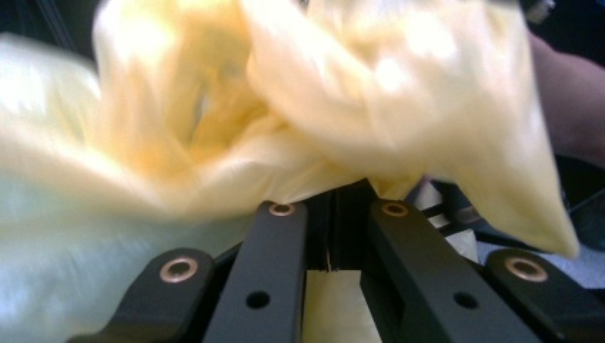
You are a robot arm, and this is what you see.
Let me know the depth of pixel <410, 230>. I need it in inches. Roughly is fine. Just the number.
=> 3
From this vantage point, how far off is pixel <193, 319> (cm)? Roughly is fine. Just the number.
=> 5
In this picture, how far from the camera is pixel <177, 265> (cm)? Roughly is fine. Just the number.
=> 6
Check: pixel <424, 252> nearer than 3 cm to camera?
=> No.
